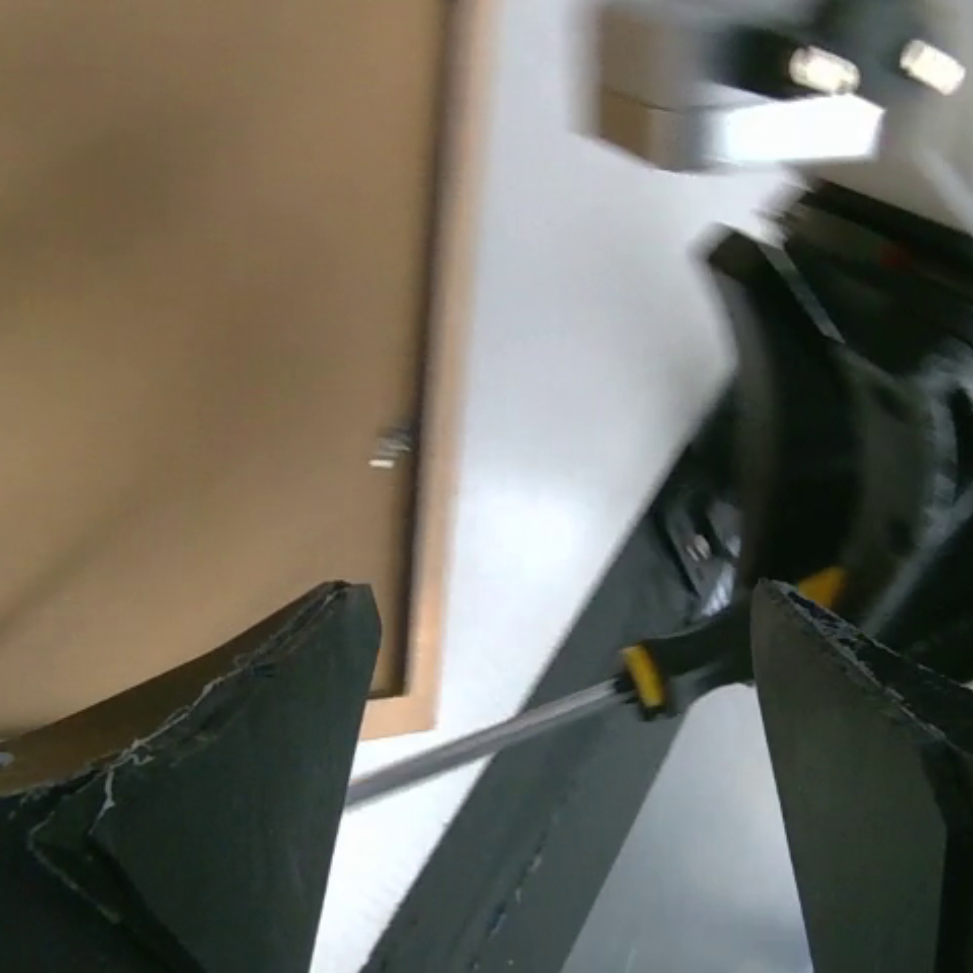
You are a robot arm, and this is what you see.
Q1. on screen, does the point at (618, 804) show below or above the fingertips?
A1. below

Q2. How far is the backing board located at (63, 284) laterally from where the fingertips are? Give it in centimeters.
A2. left by 14.2 cm

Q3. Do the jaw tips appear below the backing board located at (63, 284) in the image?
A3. yes

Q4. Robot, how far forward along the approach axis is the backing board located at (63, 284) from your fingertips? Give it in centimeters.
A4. about 12.5 cm

